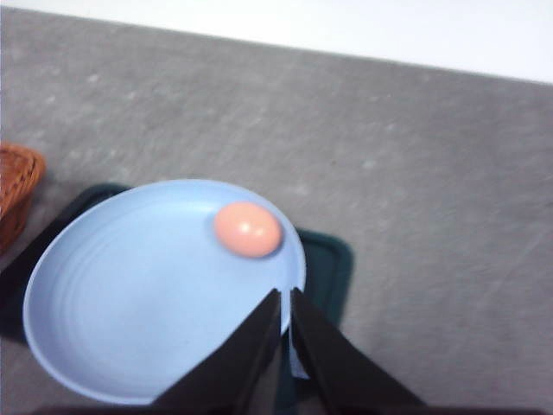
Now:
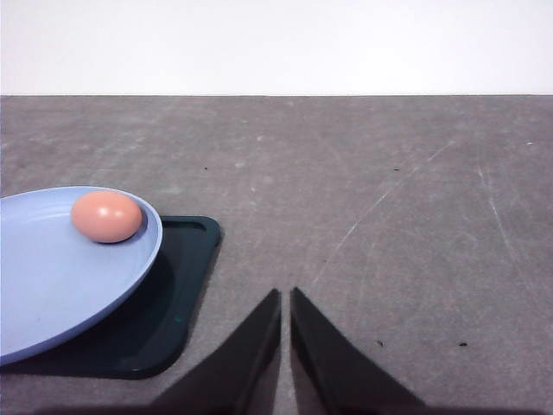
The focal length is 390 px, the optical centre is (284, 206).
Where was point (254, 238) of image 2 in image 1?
[388, 274]
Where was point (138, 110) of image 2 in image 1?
[259, 65]
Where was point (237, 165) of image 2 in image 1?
[367, 165]
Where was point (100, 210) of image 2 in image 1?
[243, 225]
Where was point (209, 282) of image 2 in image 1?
[343, 324]
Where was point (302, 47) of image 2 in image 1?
[456, 12]
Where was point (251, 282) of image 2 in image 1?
[387, 335]
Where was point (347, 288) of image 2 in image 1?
[491, 368]
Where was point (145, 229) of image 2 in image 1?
[282, 248]
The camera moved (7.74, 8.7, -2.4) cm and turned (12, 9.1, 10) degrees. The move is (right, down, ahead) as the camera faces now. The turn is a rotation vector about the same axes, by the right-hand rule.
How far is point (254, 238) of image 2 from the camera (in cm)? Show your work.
Same point in image 1: (388, 274)
Lens distortion: small
Without the rotation = (388, 274) rotated by (-12, -9.1, -10) degrees = (345, 344)
Parallax in y = 344 − 238 = 106 px
Pixels from centre = 344 − 206 = 138 px
Depth = (focal length × move down − pixels from centre × move ahead) ÷ parallax = (390 × 8.7 − 138 × (-2.4)) ÷ 106 = (3393 − (-331.2)) ÷ 106 = 3724.2 ÷ 106 = 35.1 cm
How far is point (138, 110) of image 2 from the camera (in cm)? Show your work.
Same point in image 1: (259, 65)
Lens distortion: small
Without the rotation = (259, 65) rotated by (-12, -9.1, -10) degrees = (182, 161)
Parallax in y = 161 − 110 = 51 px
Pixels from centre = 161 − 206 = -45 px
Depth = (focal length × move down − pixels from centre × move ahead) ÷ parallax = (390 × 8.7 − (-45) × (-2.4)) ÷ 51 = (3393 − 108) ÷ 51 = 3285 ÷ 51 = 64.4 cm
